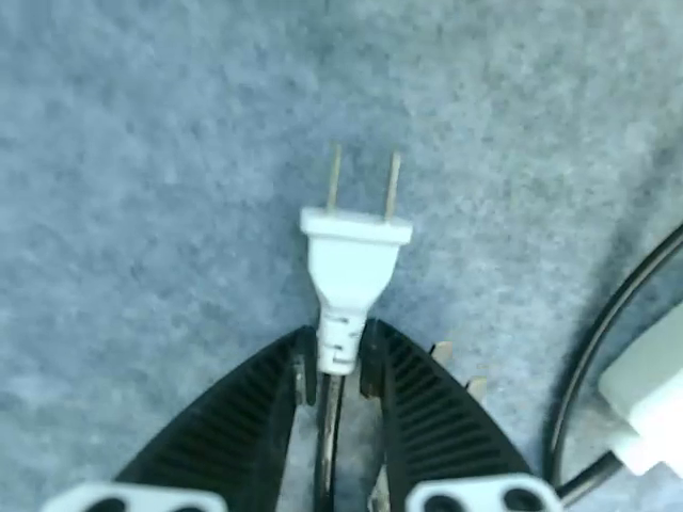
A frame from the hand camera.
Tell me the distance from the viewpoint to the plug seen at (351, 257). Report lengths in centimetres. Around 11.9 centimetres.
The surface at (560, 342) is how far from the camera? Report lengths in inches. Roughly 5.3 inches from the viewpoint.
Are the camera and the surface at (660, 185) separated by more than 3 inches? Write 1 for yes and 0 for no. 1
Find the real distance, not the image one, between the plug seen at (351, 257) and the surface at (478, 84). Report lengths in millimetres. About 53 millimetres apart.
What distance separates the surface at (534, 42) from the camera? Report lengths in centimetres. The depth is 11.6 centimetres.
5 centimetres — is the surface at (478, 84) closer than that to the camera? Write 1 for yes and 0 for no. 0
